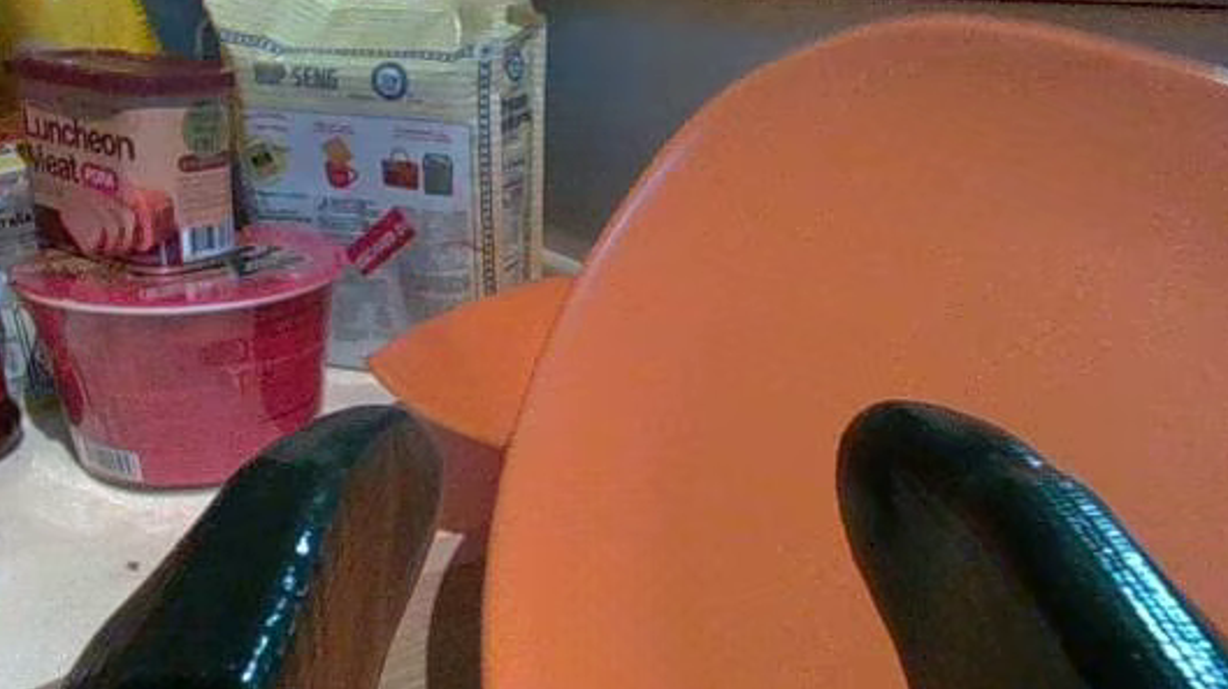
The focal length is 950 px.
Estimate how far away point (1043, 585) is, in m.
0.067
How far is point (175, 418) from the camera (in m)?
0.376
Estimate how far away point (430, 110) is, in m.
0.435
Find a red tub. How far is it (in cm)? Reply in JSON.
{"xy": [186, 370], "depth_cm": 36.8}
